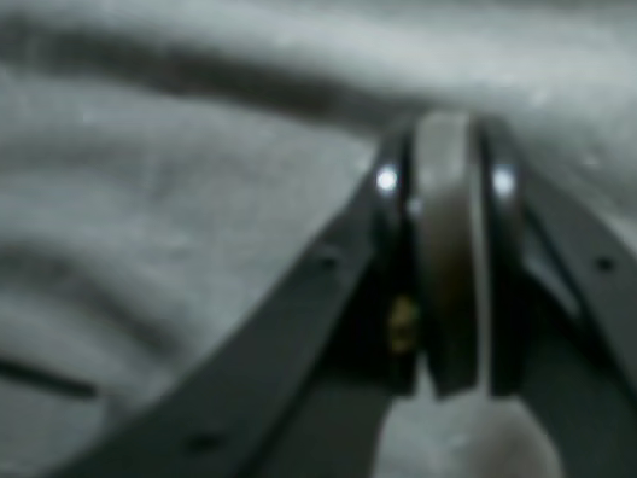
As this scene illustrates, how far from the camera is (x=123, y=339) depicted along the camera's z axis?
17.5cm

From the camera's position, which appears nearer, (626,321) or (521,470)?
(626,321)

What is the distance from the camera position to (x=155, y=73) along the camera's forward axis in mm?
186

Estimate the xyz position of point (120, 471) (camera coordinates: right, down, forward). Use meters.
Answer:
(-0.015, 0.019, 0.059)

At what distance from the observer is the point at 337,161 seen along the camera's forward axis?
174 mm

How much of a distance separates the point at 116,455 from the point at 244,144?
0.126m

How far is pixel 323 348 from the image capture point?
0.071 meters

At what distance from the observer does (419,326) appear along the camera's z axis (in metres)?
0.099

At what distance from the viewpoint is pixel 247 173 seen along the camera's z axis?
0.585ft

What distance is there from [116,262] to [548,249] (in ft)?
0.404

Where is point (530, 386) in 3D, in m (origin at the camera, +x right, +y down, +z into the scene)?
(0.031, 0.022, 0.094)

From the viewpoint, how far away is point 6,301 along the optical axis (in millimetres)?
182

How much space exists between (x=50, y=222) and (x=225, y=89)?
0.177ft

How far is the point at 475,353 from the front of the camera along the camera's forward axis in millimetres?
98

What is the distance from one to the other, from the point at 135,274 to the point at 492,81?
3.99 inches

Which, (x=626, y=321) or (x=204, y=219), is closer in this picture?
(x=626, y=321)

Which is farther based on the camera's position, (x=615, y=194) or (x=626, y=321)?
(x=615, y=194)

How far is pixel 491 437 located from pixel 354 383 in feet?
0.284

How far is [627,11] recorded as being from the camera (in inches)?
6.37

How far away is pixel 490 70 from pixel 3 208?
128mm

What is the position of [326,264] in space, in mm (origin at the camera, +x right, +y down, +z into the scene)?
(1, 3, 86)
